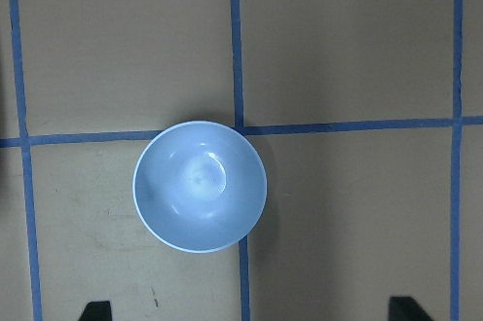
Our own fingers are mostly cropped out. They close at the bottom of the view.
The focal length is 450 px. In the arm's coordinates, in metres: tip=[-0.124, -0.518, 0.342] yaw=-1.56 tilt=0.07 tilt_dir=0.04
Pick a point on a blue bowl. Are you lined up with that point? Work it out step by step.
Blue bowl: at (200, 176)
Where the gripper would land: (226, 184)
Offset right in the image ≈ -0.029 m
Offset up in the image ≈ 0.009 m
Image right, in the arm's axes = (cos(yaw), sin(yaw)) = (cos(-1.56), sin(-1.56)) = (0.011, -1.000)
Image up, in the arm's axes = (-sin(yaw), cos(yaw)) = (1.000, 0.011)
Move = offset right × image right + offset up × image up = -0.029 × (0.011, -1.000) + 0.009 × (1.000, 0.011) = (0.009, 0.029) m
Goal = tip + move = (-0.124, -0.518) + (0.009, 0.029) = (-0.115, -0.489) m
Distance to move = √(0.009² + 0.029²) = 0.030 m
Lined up (within 0.02 m)? 0.030 ≥ 0.02, so no
